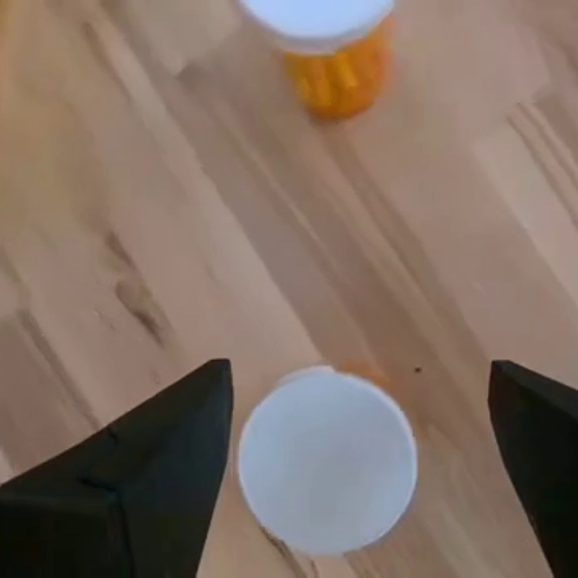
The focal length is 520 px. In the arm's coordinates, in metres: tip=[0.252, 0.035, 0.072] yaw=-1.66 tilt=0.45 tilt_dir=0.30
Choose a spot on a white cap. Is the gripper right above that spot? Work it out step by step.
White cap: pixel (326, 443)
Spot straight below the gripper: (391, 353)
Offset right in the picture ≈ -0.012 m
Offset up in the picture ≈ -0.018 m
Picture right, in the arm's axes = (cos(yaw), sin(yaw)) = (cos(-1.66), sin(-1.66)) = (-0.089, -0.996)
Picture up, in the arm's axes = (-sin(yaw), cos(yaw)) = (0.996, -0.089)
Move = offset right * picture right + offset up * picture up = -0.012 * (-0.089, -0.996) + (-0.018) * (0.996, -0.089) = (-0.017, 0.014) m
New position = tip + move = (0.252, 0.035) + (-0.017, 0.014) = (0.235, 0.049) m
Distance to move = sqrt((-0.017)^2 + 0.014^2) = 0.022 m
Lined up (within 0.02 m)? 0.022 >= 0.02, so no
